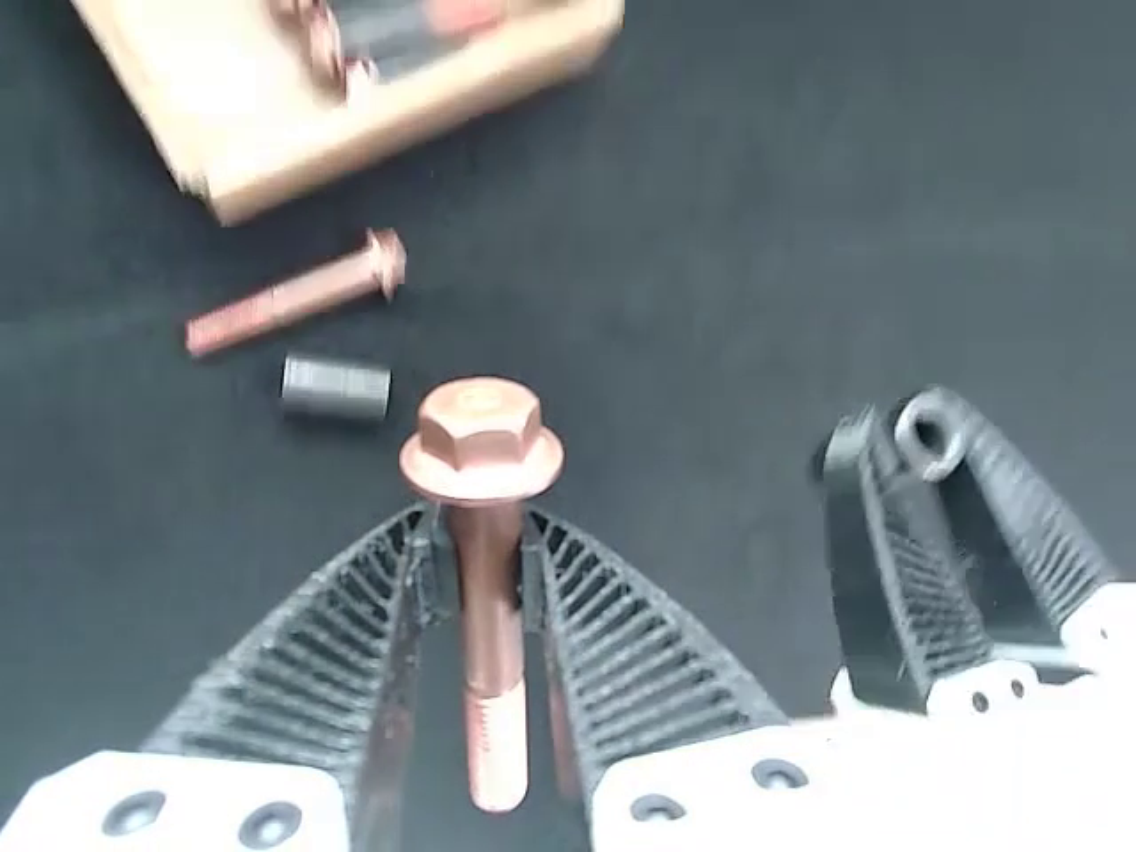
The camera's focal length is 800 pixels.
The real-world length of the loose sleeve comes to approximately 3.7cm.
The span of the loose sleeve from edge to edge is 2.0cm.
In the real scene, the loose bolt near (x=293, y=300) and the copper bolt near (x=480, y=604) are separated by 18.8cm, point to point.
